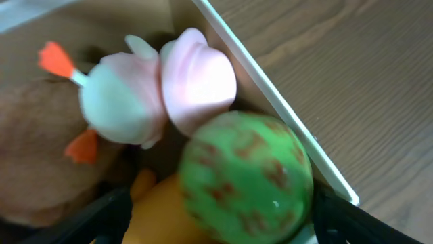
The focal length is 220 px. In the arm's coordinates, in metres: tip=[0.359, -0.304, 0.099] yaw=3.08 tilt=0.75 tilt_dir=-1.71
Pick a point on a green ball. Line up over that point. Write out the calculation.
Green ball: pixel (247, 175)
Where the gripper would land: (215, 199)
Error right in the image ≈ 0.011 m
Error up in the image ≈ 0.010 m
Image right, in the arm's axes = (cos(yaw), sin(yaw)) = (cos(3.08), sin(3.08)) = (-0.998, 0.062)
Image up, in the arm's axes = (-sin(yaw), cos(yaw)) = (-0.062, -0.998)
Move = error right * image right + error up * image up = 0.011 * (-0.998, 0.062) + 0.010 * (-0.062, -0.998) = (-0.012, -0.009) m
Goal = tip + move = (0.359, -0.304) + (-0.012, -0.009) = (0.347, -0.313) m
Length of the move = sqrt((-0.012)^2 + (-0.009)^2) = 0.015 m
Lined up to begin with (within 0.02 m)? 0.015 < 0.02, so yes
